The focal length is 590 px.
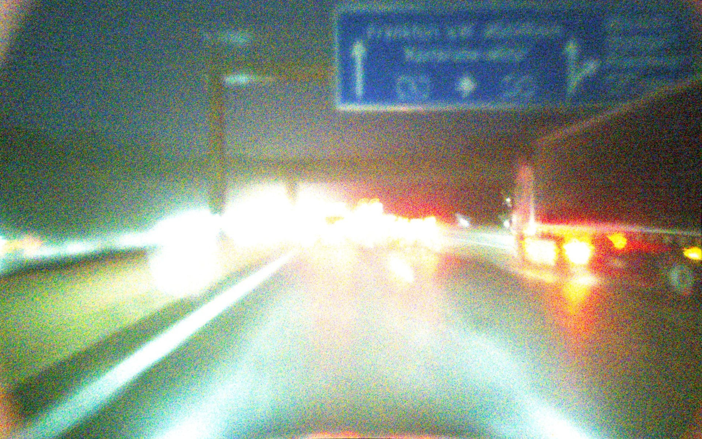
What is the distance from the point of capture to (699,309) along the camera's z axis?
32.3 ft

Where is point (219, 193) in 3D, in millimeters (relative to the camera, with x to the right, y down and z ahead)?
(-4817, -743, 20742)

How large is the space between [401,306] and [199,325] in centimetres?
351

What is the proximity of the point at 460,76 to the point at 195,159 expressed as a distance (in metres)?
37.1

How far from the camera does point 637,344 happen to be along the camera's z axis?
7.35m

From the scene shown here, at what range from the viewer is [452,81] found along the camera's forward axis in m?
20.6

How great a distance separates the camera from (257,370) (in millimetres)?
6024

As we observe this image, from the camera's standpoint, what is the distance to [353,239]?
1095 inches

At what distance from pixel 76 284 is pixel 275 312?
3261 mm

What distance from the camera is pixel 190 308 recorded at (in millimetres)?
9752

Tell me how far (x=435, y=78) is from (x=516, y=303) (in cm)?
1164

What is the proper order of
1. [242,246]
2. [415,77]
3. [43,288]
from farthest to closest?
1. [415,77]
2. [242,246]
3. [43,288]

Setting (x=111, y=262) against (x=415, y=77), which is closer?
(x=111, y=262)

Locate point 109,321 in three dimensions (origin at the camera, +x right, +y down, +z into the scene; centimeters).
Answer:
(-318, 129, 760)

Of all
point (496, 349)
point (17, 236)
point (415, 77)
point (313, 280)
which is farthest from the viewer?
point (17, 236)

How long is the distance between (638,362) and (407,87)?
50.5 ft

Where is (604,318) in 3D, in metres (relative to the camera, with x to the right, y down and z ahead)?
(3.88, 1.52, 9.23)

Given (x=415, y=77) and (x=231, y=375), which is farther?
(x=415, y=77)

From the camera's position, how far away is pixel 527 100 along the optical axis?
2066 cm

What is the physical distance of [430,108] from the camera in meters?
20.7

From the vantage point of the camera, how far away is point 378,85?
20.6 m

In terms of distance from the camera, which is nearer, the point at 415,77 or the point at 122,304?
the point at 122,304

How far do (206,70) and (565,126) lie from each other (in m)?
12.2
